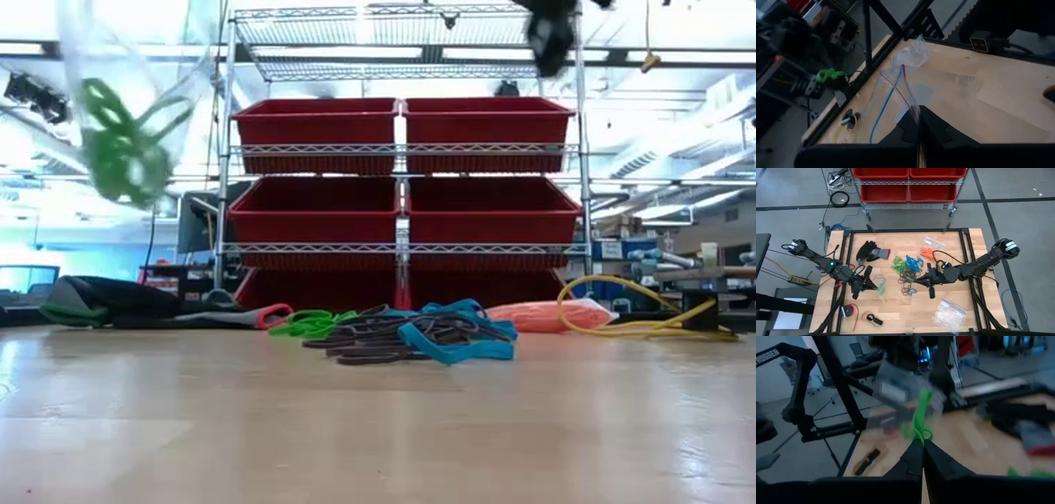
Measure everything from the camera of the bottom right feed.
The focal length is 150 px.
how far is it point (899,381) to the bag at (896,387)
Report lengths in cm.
1.4cm
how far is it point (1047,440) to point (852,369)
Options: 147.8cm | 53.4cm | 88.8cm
88.8cm
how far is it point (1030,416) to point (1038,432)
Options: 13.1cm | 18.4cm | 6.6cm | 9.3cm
6.6cm
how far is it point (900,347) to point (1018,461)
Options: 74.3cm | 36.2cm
36.2cm
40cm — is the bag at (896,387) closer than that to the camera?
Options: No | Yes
Yes
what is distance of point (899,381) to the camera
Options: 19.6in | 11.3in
11.3in
